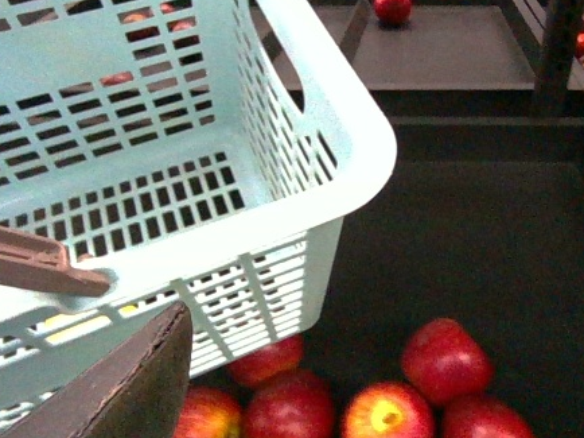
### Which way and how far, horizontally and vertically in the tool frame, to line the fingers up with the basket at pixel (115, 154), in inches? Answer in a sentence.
Aligning the claw with the basket at pixel (115, 154) in the gripper's own frame takes 8.7 in left and 4.6 in down.

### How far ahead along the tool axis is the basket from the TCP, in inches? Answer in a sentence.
In the pointing direction, the distance still to close between the jaws and the basket is 13.0 in.

